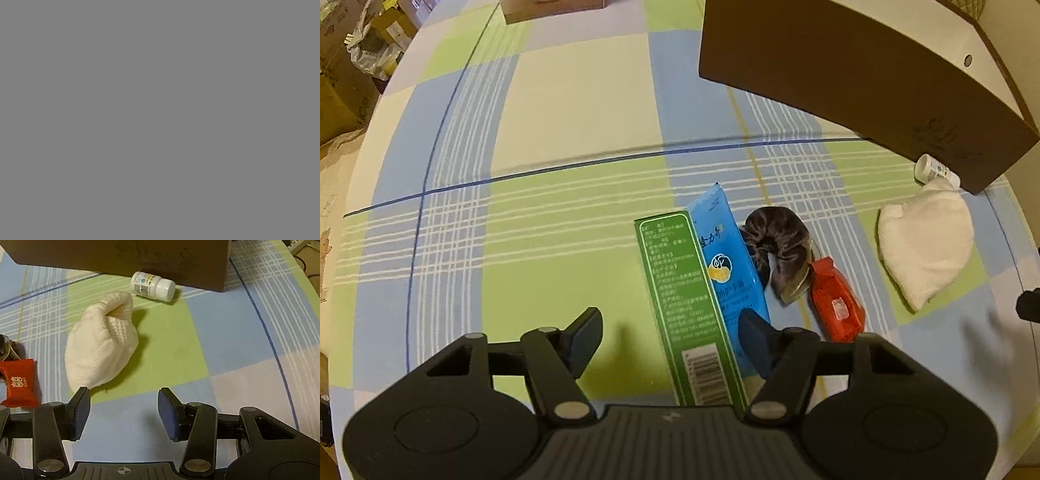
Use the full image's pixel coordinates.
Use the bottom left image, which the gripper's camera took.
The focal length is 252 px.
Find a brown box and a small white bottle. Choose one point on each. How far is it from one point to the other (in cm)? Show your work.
Brown box: at (124, 242), depth ≈ 26.0 cm
Small white bottle: at (153, 286), depth ≈ 27.5 cm
Difference across the image ≈ 5.6 cm
Depth difference = 27.5 − 26.0 = 1.5 cm
Straight-line distance = √(difference across the image² + depth difference²) = √(5.6² + 1.5²) = 5.8 cm
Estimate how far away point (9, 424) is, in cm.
8.0
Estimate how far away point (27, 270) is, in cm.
38.5
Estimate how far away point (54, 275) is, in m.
0.361
